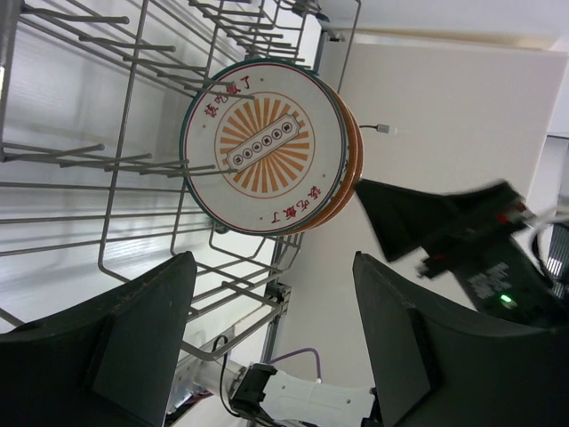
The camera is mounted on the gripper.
How far is pixel 424,104 from me, looking through this camera?
(A) 1.44 metres
(B) 2.25 metres
(C) 0.92 metres
Answer:
C
What's the depth of pixel 366,167 in this frame?
(A) 2.18 metres
(B) 0.99 metres
Answer:
B
If I drew a straight line from pixel 218,31 to pixel 384,396, how long would it be?
(A) 0.48 metres
(B) 1.14 metres
(C) 0.74 metres
(D) 0.32 metres
Answer:
A
Measured from the camera, is pixel 384,396 farther than pixel 4,153?
(A) No
(B) Yes
Answer:
A
Report the depth value at pixel 95,414.
(A) 0.04 metres
(B) 0.12 metres
(C) 0.07 metres
Answer:
C
